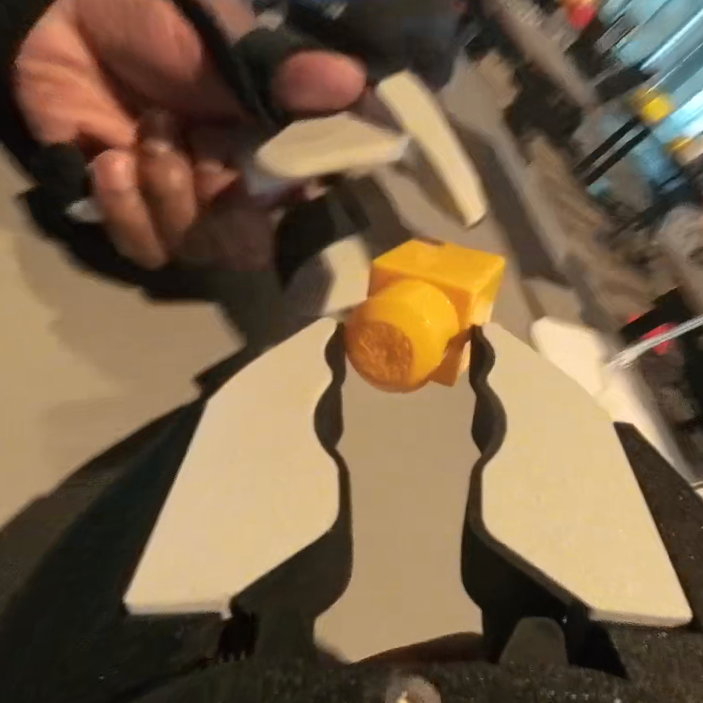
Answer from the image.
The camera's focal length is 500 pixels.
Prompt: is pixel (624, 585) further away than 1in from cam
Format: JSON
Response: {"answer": true}

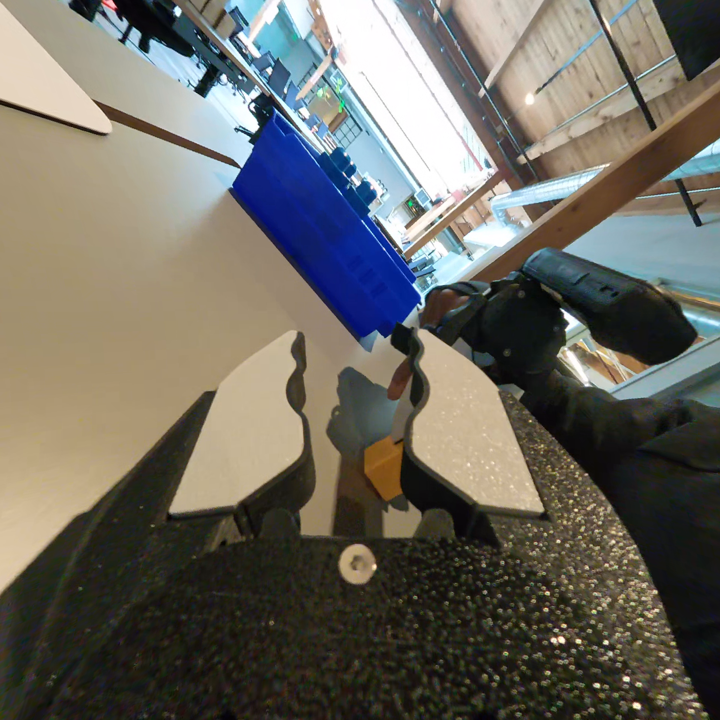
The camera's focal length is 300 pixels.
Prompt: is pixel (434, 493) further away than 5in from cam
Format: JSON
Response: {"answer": false}

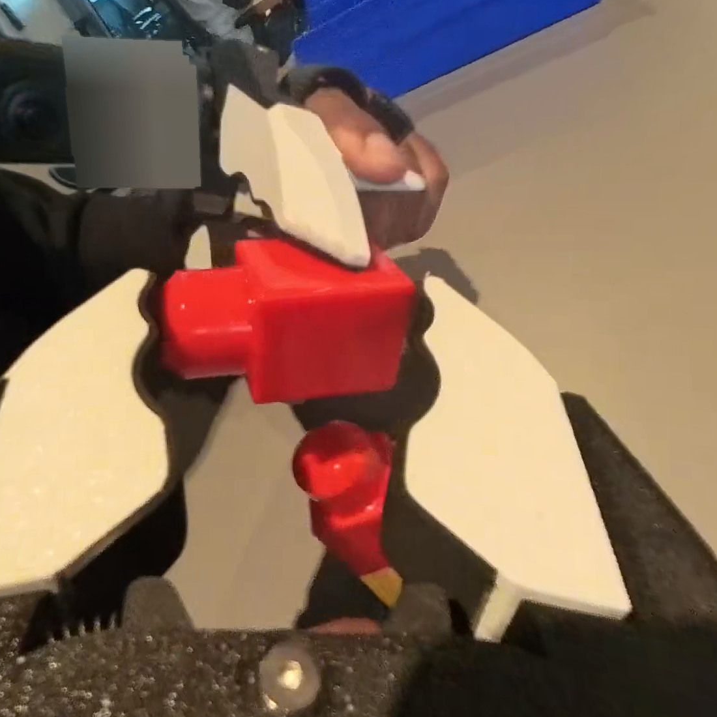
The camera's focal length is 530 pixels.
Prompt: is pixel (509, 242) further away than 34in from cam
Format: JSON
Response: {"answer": false}

